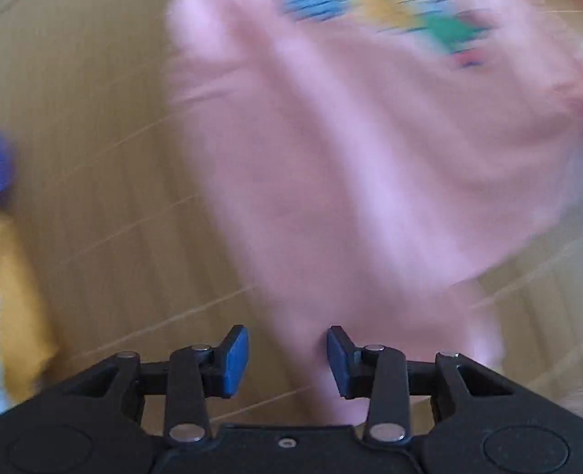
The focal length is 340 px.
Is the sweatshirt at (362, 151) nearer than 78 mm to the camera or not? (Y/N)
N

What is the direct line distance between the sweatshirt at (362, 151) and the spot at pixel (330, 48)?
~81 mm

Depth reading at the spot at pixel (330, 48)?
~190 mm

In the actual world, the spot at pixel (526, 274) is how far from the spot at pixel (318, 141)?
~131 mm

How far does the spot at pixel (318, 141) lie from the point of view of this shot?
~168 mm

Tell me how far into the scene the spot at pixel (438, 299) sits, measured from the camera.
~148 mm

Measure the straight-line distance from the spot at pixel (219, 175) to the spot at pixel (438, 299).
~126 mm

